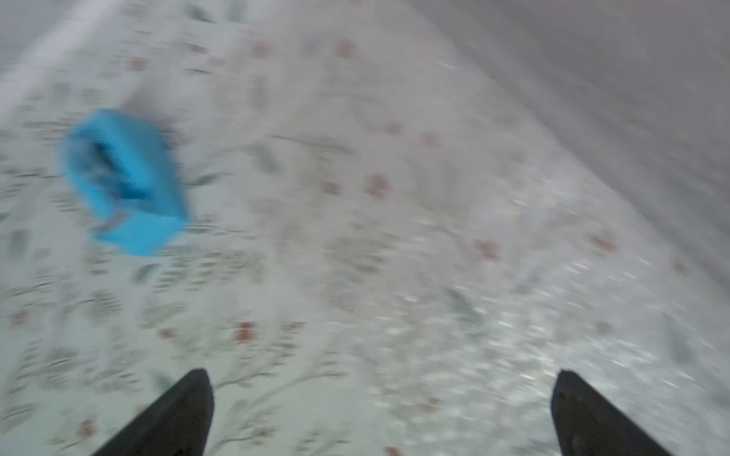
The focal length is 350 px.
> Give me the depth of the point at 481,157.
From the lens, the point at 481,157 is about 215 millimetres away.
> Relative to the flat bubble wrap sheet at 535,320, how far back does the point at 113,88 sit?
The range offset of the point at 113,88 beyond the flat bubble wrap sheet at 535,320 is 127 millimetres.
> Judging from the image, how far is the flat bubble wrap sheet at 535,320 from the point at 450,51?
The segment joining the flat bubble wrap sheet at 535,320 and the point at 450,51 has a length of 170 millimetres.
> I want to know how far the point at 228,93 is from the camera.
The depth of the point at 228,93 is 282 millimetres.
